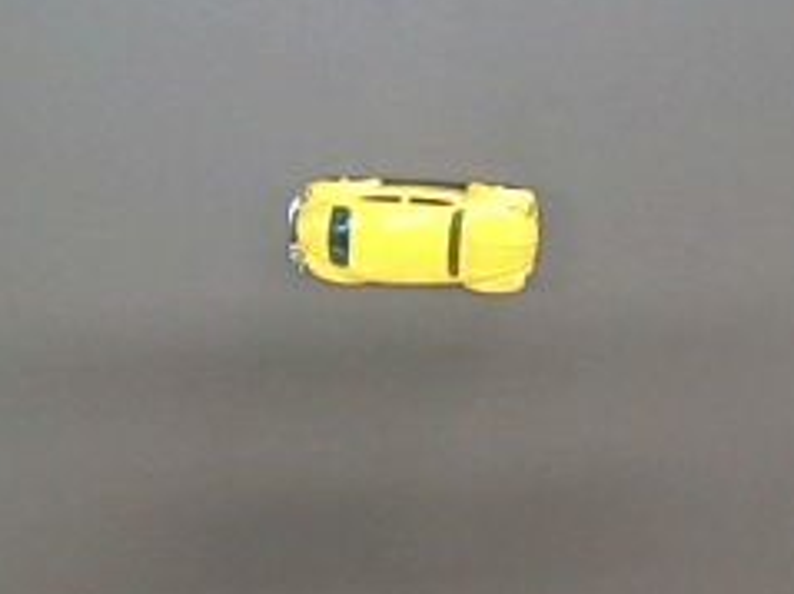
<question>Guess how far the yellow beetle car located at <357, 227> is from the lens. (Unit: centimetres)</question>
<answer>55.4 centimetres</answer>
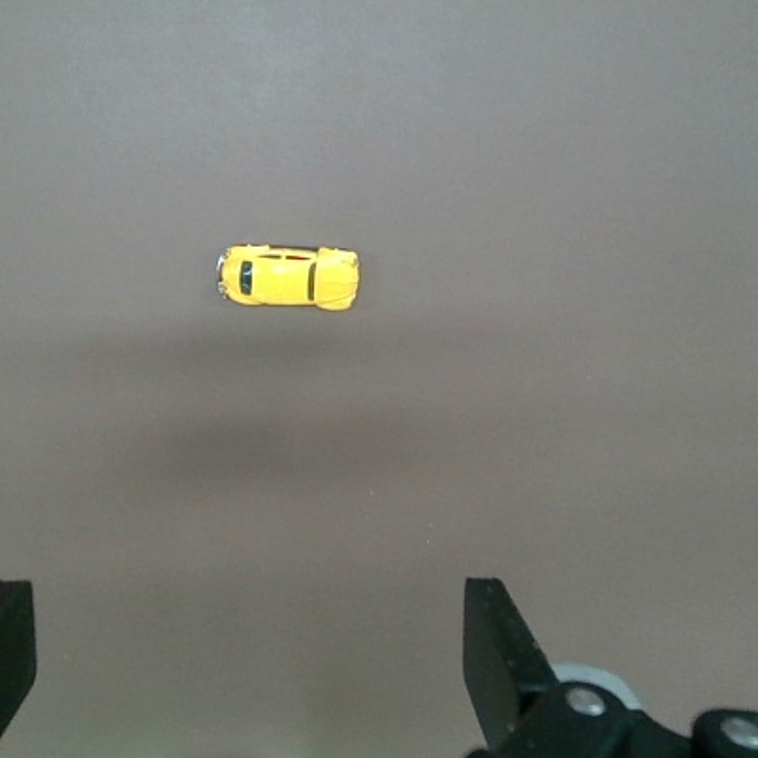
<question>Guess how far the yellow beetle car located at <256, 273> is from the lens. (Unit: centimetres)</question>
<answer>55.4 centimetres</answer>
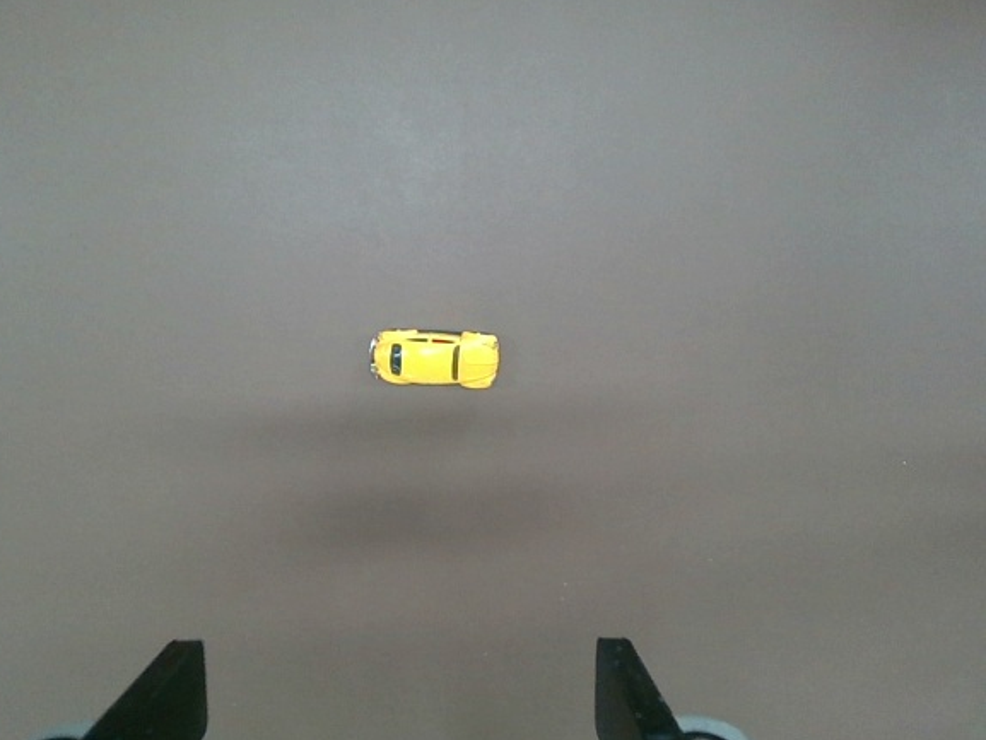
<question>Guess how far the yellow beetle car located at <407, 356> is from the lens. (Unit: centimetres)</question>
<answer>55.2 centimetres</answer>
